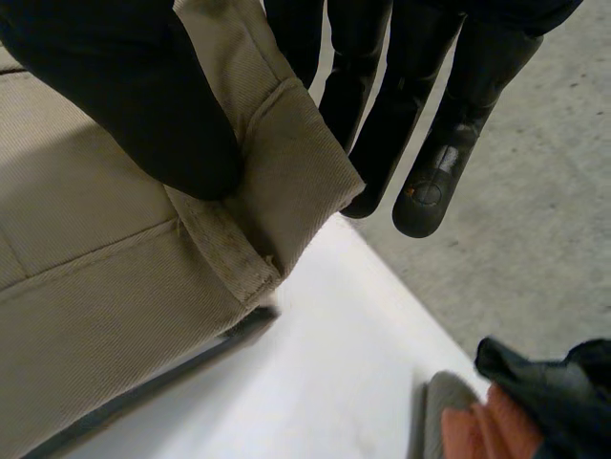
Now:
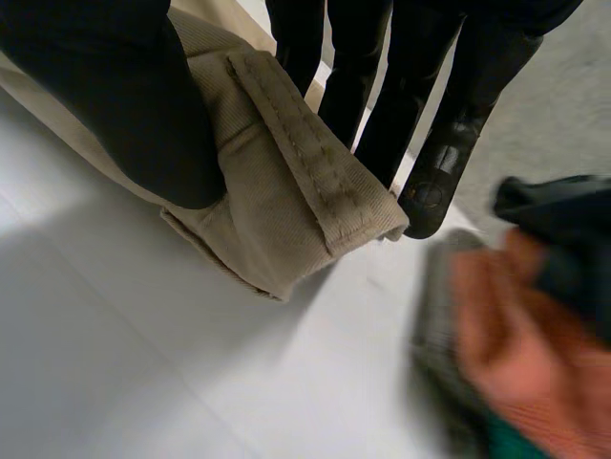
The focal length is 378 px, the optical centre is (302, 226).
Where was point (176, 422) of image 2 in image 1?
out of view
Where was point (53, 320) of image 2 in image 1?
out of view
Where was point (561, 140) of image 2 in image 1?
[535, 270]
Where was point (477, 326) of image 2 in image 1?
out of view
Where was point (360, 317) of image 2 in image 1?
out of view
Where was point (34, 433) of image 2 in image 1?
out of view
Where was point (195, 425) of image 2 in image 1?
out of view
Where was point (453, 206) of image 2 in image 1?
[438, 326]
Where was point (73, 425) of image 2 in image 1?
out of view
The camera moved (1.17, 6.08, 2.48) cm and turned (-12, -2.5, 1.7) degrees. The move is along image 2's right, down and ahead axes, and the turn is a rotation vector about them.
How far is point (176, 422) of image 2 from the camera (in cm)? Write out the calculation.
In image 1: out of view, so can't triangulate
Depth by eye ≈ 12.9 cm
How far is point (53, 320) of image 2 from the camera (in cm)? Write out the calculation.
In image 1: out of view, so can't triangulate
Depth by eye ≈ 12.2 cm
